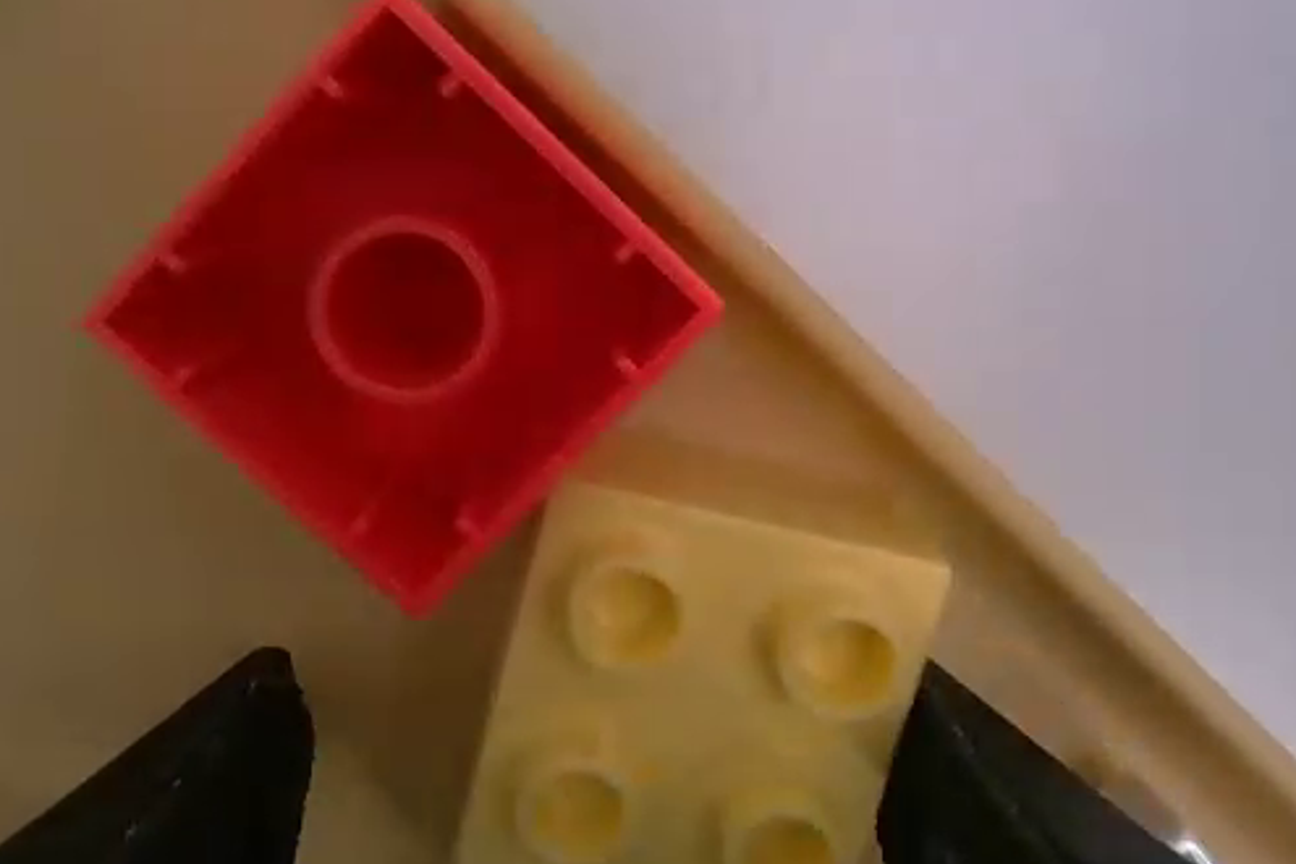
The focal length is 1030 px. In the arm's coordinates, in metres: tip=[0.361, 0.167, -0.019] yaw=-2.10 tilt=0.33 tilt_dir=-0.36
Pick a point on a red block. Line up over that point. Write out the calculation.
Red block: at (404, 307)
Spot straight below the gripper: (585, 708)
Offset right in the picture: about -0.013 m
Offset up in the picture: about 0.039 m
Picture right, in the arm's axes = (cos(yaw), sin(yaw)) = (cos(-2.10), sin(-2.10)) = (-0.505, -0.863)
Picture up, in the arm's axes = (-sin(yaw), cos(yaw)) = (0.863, -0.505)
Move = offset right * picture right + offset up * picture up = -0.013 * (-0.505, -0.863) + 0.039 * (0.863, -0.505) = (0.040, -0.008) m
New position = tip + move = (0.361, 0.167) + (0.040, -0.008) = (0.401, 0.159) m
Length of the move = sqrt(0.040^2 + (-0.008)^2) = 0.041 m
Already lined up (within 0.02 m)? 0.041 >= 0.02, so no
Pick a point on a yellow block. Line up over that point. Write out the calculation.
Yellow block: at (705, 721)
Spot straight below the gripper: (585, 708)
Offset right in the picture: about 0.010 m
Offset up in the picture: about 0.008 m
Picture right, in the arm's axes = (cos(yaw), sin(yaw)) = (cos(-2.10), sin(-2.10)) = (-0.505, -0.863)
Picture up, in the arm's axes = (-sin(yaw), cos(yaw)) = (0.863, -0.505)
Move = offset right * picture right + offset up * picture up = 0.010 * (-0.505, -0.863) + 0.008 * (0.863, -0.505) = (0.002, -0.013) m
New position = tip + move = (0.361, 0.167) + (0.002, -0.013) = (0.363, 0.154) m
Length of the move = sqrt(0.002^2 + (-0.013)^2) = 0.013 m
Already lined up (within 0.02 m)? 0.013 < 0.02, so yes
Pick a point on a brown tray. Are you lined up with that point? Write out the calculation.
Brown tray: at (35, 485)
Spot straight below the gripper: (585, 708)
Offset right in the picture: about -0.052 m
Offset up in the picture: about 0.020 m
Picture right, in the arm's axes = (cos(yaw), sin(yaw)) = (cos(-2.10), sin(-2.10)) = (-0.505, -0.863)
Picture up, in the arm's axes = (-sin(yaw), cos(yaw)) = (0.863, -0.505)
Move = offset right * picture right + offset up * picture up = -0.052 * (-0.505, -0.863) + 0.020 * (0.863, -0.505) = (0.044, 0.035) m
New position = tip + move = (0.361, 0.167) + (0.044, 0.035) = (0.405, 0.202) m
Length of the move = sqrt(0.044^2 + 0.035^2) = 0.056 m
Lined up (within 0.02 m)? 0.056 >= 0.02, so no
